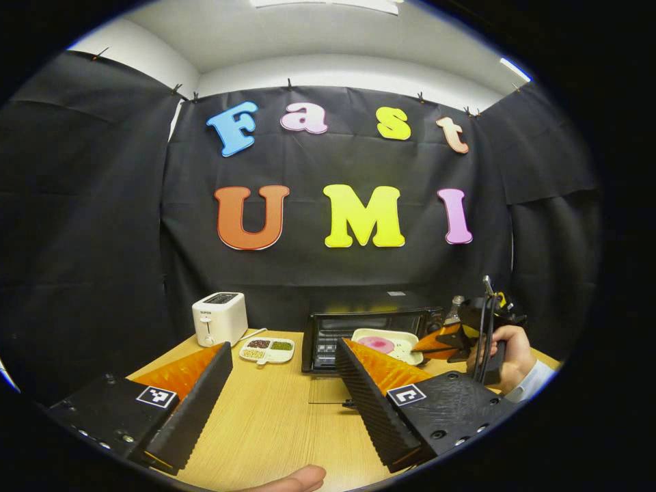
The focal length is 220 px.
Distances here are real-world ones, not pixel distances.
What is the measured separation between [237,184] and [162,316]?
71.5 centimetres

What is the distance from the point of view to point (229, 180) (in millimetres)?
798

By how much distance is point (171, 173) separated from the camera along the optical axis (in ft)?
2.415

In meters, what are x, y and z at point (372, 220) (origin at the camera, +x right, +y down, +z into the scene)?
(0.182, -0.115, 0.860)

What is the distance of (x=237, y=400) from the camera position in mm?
304

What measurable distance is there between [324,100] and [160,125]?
0.821 metres

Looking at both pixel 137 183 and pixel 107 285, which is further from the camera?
pixel 137 183

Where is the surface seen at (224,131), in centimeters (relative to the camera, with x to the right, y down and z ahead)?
(-44.3, -60.9, 79.1)

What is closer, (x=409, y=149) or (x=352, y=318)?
(x=352, y=318)

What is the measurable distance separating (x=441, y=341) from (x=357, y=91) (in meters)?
1.247

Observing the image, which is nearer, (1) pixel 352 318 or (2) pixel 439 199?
(1) pixel 352 318

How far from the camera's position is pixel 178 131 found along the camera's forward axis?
2.401ft

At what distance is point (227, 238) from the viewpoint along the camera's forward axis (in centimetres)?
78.5

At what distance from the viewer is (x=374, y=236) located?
85.4cm

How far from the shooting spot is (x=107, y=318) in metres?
0.415

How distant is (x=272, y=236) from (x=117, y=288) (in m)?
0.651

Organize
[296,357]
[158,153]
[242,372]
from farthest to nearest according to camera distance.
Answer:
[158,153], [296,357], [242,372]

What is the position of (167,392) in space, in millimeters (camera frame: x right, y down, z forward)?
(-61, 69, 50)

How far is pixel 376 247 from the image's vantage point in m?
0.851

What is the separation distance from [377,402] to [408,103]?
135.0 centimetres

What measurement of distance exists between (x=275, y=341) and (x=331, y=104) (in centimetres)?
117.6

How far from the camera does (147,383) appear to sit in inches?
2.16

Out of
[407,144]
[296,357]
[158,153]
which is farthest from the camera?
[407,144]
